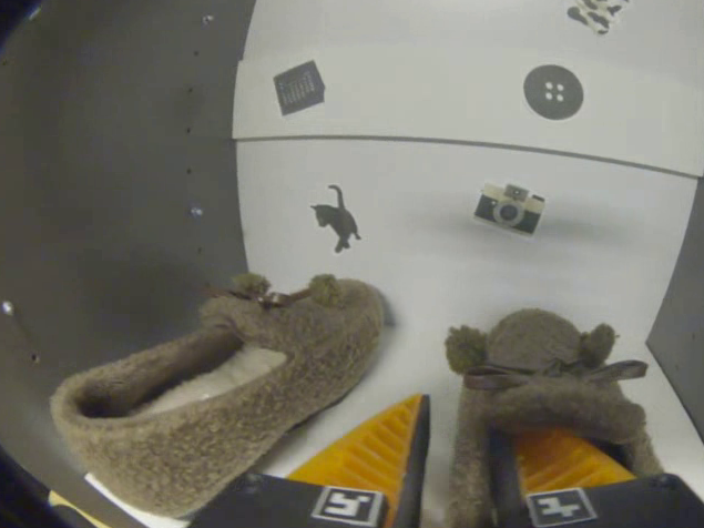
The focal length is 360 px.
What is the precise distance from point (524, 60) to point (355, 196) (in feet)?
0.500

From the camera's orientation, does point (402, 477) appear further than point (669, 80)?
No

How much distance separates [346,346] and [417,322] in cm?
8.7

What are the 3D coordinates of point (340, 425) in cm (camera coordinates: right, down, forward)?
(-1.3, 10.9, 20.0)

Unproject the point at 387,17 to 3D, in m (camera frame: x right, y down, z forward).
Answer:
(0.008, -0.189, 0.192)

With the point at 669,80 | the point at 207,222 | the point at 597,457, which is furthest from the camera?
the point at 207,222

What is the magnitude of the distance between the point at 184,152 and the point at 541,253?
0.255 m

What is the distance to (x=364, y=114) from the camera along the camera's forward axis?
22.1 centimetres

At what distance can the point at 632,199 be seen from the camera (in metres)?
0.177

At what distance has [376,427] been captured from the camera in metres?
0.118

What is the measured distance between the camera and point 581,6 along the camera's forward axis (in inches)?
5.59

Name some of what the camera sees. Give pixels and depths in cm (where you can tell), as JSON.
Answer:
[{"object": "white back panel", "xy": [427, 230], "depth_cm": 23.7}, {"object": "horizontal ledge", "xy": [470, 143], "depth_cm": 20.4}, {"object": "shoe cabinet", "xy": [105, 186]}]

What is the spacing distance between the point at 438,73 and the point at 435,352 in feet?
0.734

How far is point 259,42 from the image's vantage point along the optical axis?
0.229 m

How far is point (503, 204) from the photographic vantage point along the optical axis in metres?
0.211

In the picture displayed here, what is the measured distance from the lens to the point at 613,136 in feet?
0.549

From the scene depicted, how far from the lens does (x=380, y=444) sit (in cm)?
10.7
